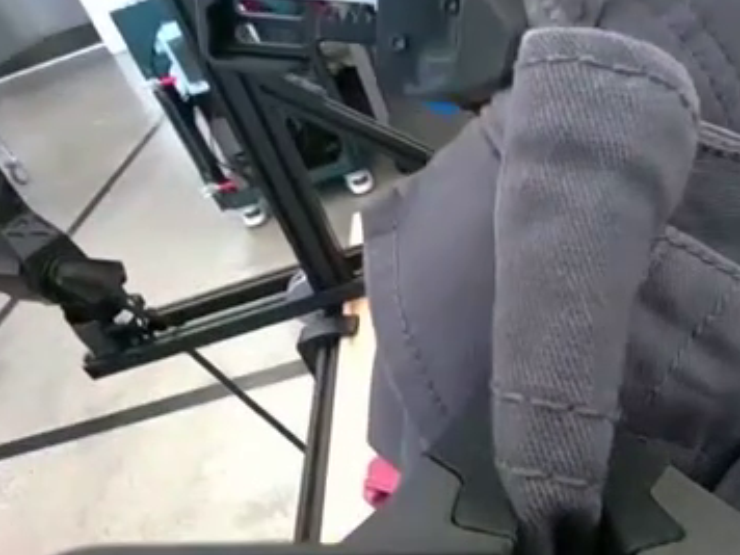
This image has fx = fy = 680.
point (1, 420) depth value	227.6 cm
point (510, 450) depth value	7.2 cm
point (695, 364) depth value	10.3 cm
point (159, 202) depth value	344.3 cm
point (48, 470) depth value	196.1 cm
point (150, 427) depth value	194.5 cm
